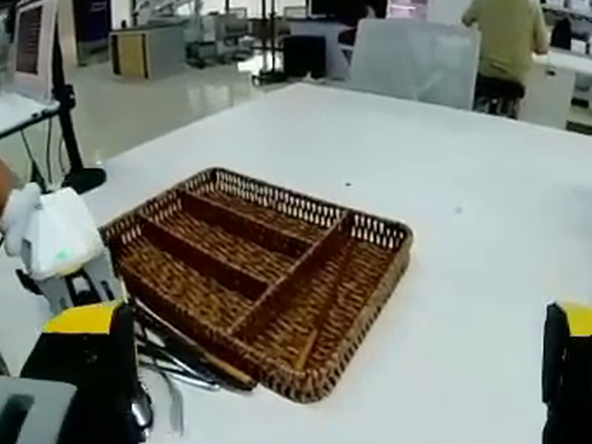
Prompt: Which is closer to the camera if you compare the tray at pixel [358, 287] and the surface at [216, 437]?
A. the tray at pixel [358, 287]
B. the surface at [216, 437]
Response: B

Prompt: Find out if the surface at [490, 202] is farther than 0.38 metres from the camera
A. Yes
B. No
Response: A

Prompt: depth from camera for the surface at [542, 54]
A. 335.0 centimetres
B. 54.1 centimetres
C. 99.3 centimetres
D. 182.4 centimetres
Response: D

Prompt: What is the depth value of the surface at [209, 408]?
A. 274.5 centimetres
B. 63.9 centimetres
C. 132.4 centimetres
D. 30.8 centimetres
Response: D

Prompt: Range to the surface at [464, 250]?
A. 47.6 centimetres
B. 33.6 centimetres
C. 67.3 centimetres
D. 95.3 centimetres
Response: A

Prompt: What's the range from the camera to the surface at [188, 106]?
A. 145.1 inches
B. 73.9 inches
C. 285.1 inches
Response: A

